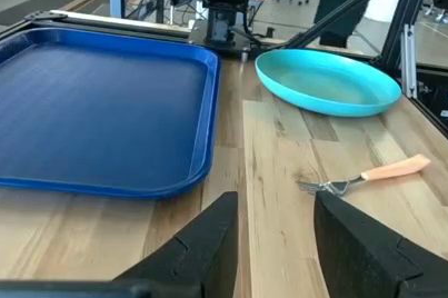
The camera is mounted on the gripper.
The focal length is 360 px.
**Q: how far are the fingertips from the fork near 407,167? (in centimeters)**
38.5

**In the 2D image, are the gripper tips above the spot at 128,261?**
yes

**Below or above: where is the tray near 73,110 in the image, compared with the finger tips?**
above

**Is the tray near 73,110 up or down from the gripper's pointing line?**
down

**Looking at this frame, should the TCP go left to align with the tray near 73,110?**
yes

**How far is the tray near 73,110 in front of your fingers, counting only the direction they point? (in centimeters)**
35.2

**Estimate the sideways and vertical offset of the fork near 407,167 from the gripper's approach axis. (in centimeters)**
right: 18.7; down: 12.1

